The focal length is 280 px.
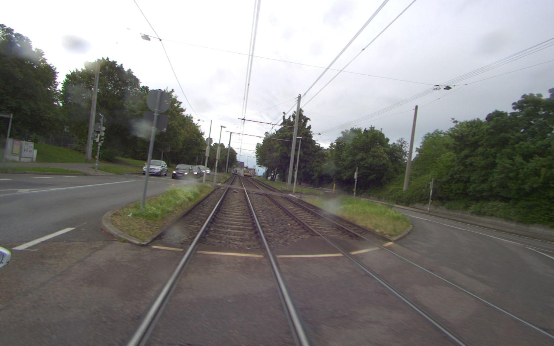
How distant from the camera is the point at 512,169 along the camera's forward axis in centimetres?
2146

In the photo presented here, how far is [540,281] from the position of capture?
5943 millimetres

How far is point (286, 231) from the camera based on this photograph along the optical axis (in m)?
8.86

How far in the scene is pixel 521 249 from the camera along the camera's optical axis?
35.0 feet

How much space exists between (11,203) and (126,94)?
114 feet

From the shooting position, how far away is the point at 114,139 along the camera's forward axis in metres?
38.1

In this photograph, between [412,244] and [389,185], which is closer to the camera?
[412,244]

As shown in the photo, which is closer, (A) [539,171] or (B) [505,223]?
(A) [539,171]

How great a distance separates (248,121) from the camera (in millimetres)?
32508

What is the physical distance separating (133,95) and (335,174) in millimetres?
34784

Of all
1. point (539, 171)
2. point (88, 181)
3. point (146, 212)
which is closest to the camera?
point (146, 212)

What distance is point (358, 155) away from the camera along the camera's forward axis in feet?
147

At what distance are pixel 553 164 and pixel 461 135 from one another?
8.24 meters

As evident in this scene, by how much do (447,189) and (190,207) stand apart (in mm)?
28455

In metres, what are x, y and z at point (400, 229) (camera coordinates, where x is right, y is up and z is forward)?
(4.60, -1.76, 10.76)

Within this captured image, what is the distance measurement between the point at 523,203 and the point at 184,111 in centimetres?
4107

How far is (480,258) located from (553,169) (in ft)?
76.3

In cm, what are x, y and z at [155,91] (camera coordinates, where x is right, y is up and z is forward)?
(-324, 227, 753)

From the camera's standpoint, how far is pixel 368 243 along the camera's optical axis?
313 inches

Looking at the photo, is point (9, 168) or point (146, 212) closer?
point (146, 212)

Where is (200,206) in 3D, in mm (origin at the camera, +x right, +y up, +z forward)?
(-3082, -994, 11327)

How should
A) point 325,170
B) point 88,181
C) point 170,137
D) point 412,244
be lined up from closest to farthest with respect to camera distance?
point 412,244, point 88,181, point 170,137, point 325,170

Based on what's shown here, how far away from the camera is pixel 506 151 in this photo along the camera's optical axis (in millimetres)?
22303
